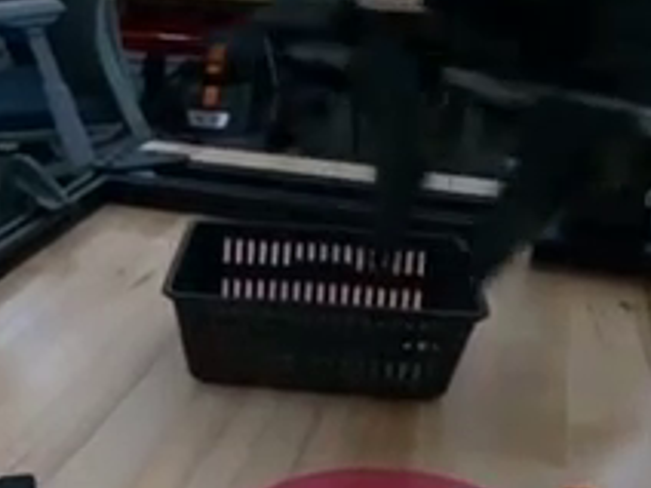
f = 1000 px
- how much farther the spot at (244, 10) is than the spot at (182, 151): 1.911 m
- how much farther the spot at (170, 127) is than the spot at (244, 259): 1.946 m
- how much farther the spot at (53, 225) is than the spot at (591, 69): 0.340 m
